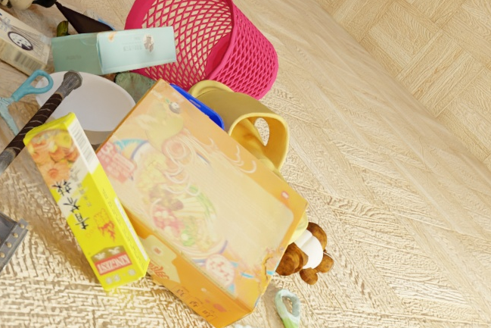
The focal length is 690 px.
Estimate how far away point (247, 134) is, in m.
0.784
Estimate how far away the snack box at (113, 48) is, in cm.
88.7
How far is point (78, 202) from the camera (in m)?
0.556
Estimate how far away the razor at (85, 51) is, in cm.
95.2
